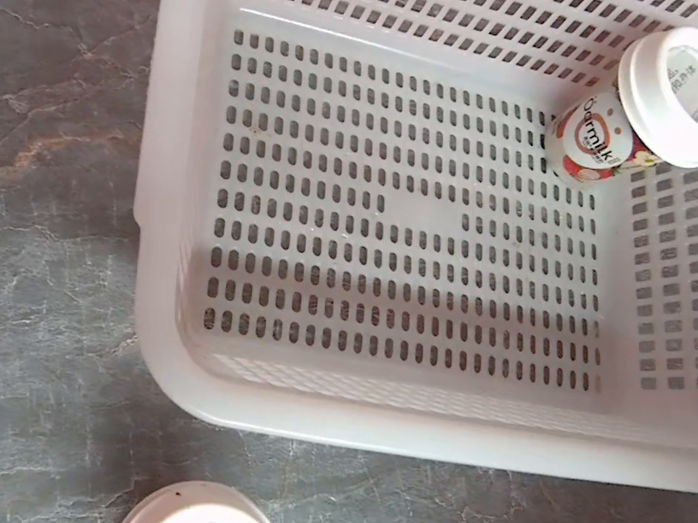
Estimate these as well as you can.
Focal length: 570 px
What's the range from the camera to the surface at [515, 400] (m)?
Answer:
Maybe 0.370 metres.
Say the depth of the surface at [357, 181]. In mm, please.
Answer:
That's 353 millimetres.
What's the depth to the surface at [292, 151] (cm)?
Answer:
Approximately 34.1 centimetres.
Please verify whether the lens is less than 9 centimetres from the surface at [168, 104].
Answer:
No.
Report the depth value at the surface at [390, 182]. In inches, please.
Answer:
I'd say 14.3 inches.
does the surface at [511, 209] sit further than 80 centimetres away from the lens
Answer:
No.
